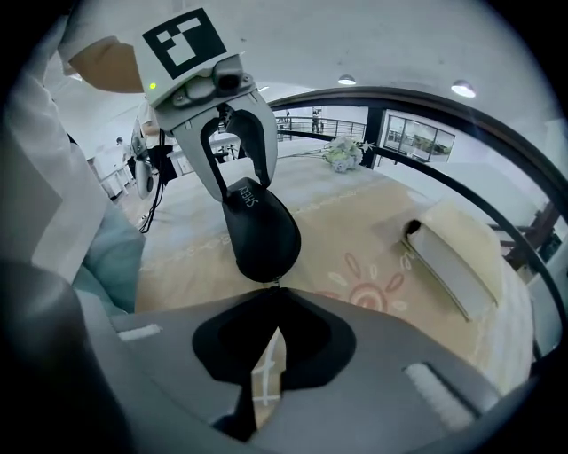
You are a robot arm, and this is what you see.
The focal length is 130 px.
* **more distant of the surface at [344, 230] / the surface at [287, 217]:** The surface at [344, 230].
* **camera-nearest of the surface at [224, 168] and the surface at [212, 193]:** The surface at [212, 193].
* **the surface at [272, 135] range from camera:** 13.3 centimetres.
* **the surface at [321, 256] range from camera:** 14.4 centimetres.
* **range to the surface at [211, 217]:** 20.7 centimetres.
